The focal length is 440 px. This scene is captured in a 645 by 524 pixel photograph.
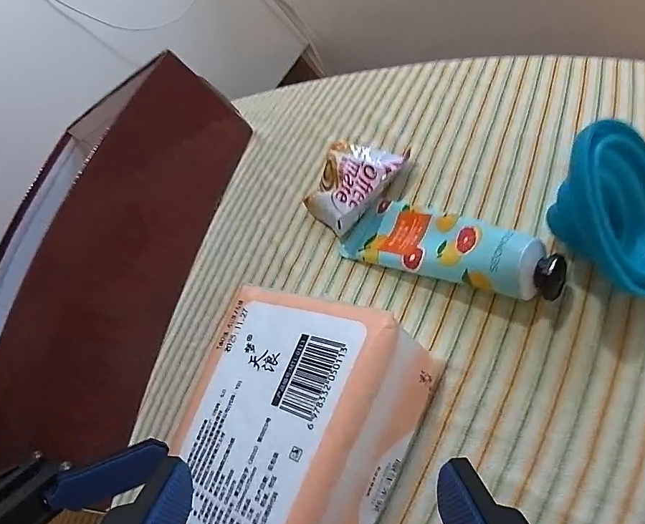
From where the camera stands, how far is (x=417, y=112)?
25.8 centimetres

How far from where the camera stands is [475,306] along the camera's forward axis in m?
0.173

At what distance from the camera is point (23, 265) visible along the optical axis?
1.146 ft

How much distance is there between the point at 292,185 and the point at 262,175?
3.8 centimetres

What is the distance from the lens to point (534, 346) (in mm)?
150

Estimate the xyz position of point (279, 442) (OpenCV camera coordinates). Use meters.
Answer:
(-0.014, 0.059, 0.136)

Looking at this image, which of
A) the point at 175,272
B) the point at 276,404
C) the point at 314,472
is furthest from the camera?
the point at 175,272

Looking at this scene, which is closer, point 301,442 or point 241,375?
point 301,442

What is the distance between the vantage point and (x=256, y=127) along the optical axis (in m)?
0.356

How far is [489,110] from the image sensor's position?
22.6 cm

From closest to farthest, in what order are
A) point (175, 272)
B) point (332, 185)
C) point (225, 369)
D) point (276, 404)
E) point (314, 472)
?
point (314, 472)
point (276, 404)
point (225, 369)
point (332, 185)
point (175, 272)

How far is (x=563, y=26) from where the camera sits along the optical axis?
446 mm

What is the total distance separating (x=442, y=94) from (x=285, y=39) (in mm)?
512

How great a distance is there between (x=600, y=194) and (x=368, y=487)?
0.404 feet

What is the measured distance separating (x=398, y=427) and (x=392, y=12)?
23.85 inches

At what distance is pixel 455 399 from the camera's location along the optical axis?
0.157 m

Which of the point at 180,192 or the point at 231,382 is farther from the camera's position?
the point at 180,192

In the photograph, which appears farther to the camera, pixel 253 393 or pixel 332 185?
pixel 332 185

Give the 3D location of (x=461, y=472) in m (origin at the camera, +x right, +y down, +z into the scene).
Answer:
(0.036, 0.052, 0.099)

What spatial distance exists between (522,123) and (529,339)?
0.121m

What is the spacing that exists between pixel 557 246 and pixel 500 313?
1.53 inches

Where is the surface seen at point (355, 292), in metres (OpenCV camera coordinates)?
(0.016, 0.014, 0.211)

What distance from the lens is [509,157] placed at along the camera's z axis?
0.203 meters
